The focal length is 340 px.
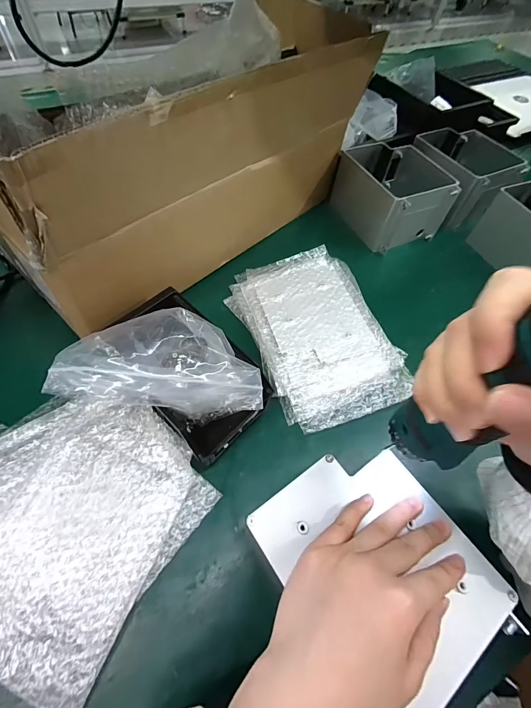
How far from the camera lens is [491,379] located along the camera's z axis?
0.143 m

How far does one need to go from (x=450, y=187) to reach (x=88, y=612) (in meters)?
0.685

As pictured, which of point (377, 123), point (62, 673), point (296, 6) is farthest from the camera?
point (377, 123)

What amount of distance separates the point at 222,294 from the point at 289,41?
40.5 centimetres

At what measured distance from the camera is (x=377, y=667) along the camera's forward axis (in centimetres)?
19.2

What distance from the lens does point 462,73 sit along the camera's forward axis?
3.607ft

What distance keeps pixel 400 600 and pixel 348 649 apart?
0.124ft

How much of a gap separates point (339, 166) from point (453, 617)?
589 mm

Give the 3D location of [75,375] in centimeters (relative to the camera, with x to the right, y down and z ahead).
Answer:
(-15.3, 1.5, 27.4)

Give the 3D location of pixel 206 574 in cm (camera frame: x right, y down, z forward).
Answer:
(-5.5, 20.0, 32.9)

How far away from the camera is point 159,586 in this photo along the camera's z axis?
321 millimetres

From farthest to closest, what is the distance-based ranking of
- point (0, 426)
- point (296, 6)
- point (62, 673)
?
point (296, 6) → point (0, 426) → point (62, 673)

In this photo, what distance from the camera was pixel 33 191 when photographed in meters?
0.225

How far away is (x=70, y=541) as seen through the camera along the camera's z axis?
31.6 centimetres

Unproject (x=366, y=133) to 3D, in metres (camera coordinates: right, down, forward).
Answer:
(0.196, -0.433, 0.627)

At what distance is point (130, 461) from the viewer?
352mm

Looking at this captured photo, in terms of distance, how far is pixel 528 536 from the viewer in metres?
0.216

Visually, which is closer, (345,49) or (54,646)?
(54,646)

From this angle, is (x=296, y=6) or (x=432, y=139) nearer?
(x=296, y=6)

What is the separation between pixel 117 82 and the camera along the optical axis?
13.73 inches

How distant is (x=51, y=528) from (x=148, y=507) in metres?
0.084

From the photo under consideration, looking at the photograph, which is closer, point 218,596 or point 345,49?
point 218,596

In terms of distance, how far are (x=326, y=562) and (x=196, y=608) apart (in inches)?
6.35
